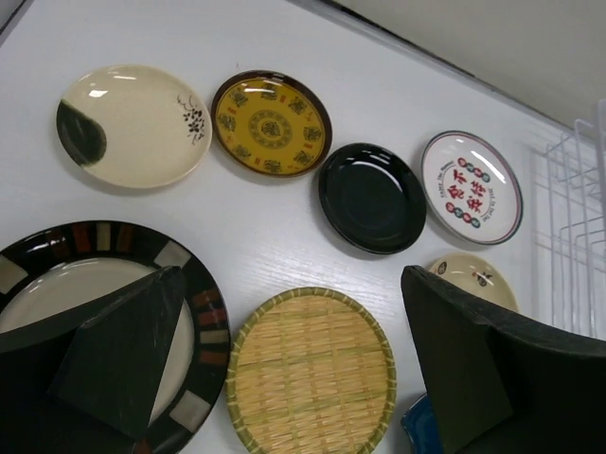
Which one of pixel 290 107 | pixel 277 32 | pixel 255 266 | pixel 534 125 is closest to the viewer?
pixel 255 266

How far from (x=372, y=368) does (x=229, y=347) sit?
15.1cm

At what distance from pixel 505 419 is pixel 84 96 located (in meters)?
0.448

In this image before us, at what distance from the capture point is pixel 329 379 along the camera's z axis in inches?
14.55

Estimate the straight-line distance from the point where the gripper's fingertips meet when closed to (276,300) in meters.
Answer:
0.224

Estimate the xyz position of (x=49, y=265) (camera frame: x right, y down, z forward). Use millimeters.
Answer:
(-220, 28, 315)

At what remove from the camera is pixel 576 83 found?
63.3cm

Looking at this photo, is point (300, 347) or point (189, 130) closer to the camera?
point (300, 347)

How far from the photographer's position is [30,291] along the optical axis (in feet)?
1.006

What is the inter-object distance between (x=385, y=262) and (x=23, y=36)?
1.541 feet

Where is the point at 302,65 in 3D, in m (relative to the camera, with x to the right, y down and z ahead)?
(-0.005, -0.230, 0.509)

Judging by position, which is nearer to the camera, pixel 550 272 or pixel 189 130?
pixel 189 130

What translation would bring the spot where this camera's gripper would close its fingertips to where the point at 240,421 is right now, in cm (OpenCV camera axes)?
(-5.1, 14.9, 17.2)

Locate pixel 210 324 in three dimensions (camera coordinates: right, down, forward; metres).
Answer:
(-0.088, 0.085, 0.341)

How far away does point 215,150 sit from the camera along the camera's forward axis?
42.2 cm

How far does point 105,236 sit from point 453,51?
60.3 centimetres

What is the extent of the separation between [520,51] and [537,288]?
0.384 metres

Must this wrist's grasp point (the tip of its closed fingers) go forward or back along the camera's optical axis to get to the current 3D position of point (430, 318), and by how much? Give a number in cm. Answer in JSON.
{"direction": "back", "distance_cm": 3.1}

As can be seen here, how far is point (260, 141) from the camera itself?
44.0 centimetres

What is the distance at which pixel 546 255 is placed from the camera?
550mm

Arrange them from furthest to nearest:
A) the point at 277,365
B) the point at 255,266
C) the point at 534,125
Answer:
the point at 534,125, the point at 255,266, the point at 277,365

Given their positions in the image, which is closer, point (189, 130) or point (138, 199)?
point (138, 199)

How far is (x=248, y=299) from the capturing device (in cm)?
37.9

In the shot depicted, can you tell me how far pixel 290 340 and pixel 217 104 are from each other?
27.4 cm

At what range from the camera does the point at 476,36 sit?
0.589 metres

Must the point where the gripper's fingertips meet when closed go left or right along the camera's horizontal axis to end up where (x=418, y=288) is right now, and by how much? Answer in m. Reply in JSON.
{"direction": "right", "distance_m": 0.046}

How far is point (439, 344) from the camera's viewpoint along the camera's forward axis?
11.2cm
